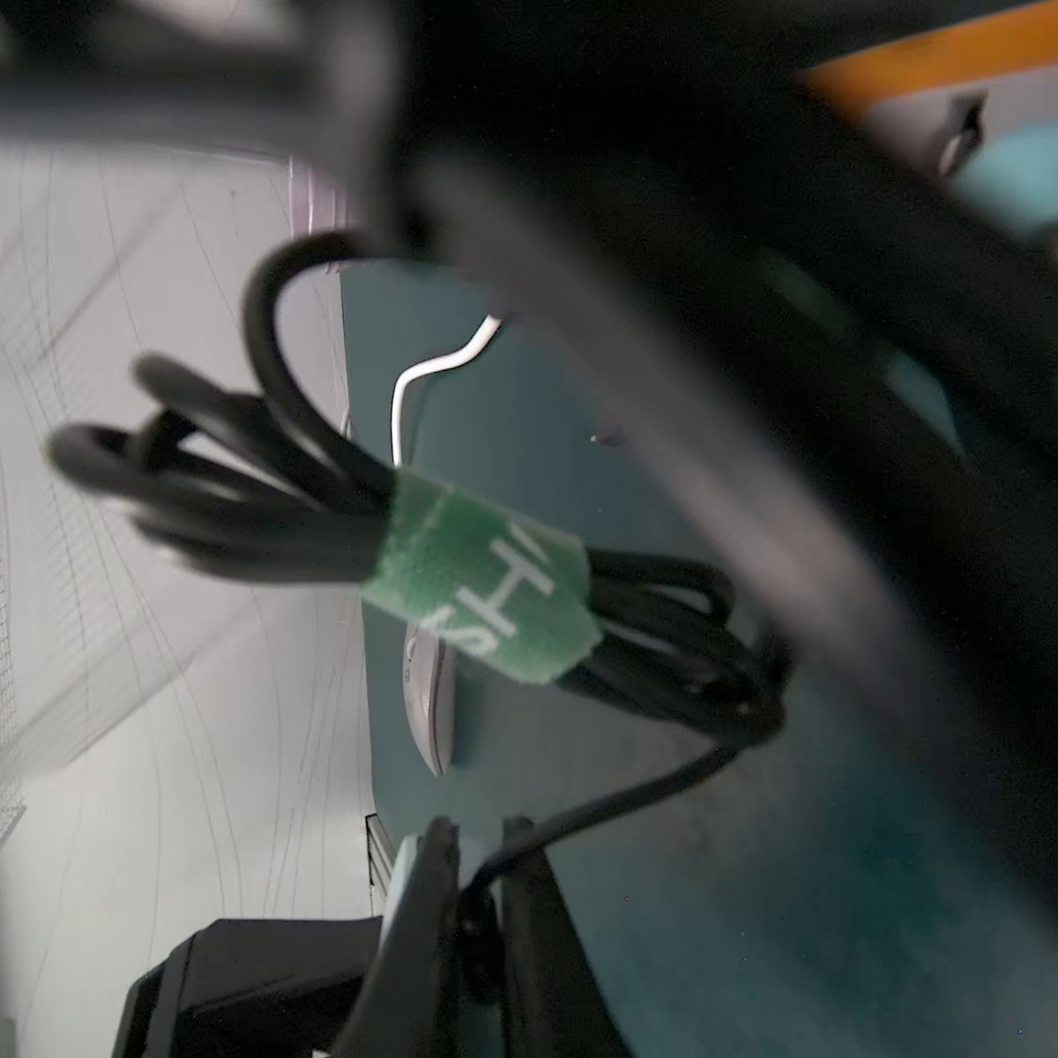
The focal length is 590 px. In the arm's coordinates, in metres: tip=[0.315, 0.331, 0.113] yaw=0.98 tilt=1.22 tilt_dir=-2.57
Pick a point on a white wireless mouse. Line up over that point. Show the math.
White wireless mouse: at (426, 685)
Where the gripper would land: (905, 745)
Error right in the picture ≈ -0.269 m
Error up in the picture ≈ -0.072 m, ignoring height (the point only appears above the landing spot because of the viewpoint)
Picture right, in the arm's axes = (cos(yaw), sin(yaw)) = (cos(0.98), sin(0.98)) = (0.557, 0.830)
Picture up, in the arm's axes = (-sin(yaw), cos(yaw)) = (-0.830, 0.557)
Move = error right * picture right + error up * picture up = -0.269 * (0.557, 0.830) + (-0.072) * (-0.830, 0.557) = (-0.090, -0.263) m
New position = tip + move = (0.315, 0.331) + (-0.090, -0.263) = (0.225, 0.068) m
Length of the move = sqrt((-0.090)^2 + (-0.263)^2) = 0.278 m
Lined up already (within 0.02 m)? 0.278 >= 0.02, so no
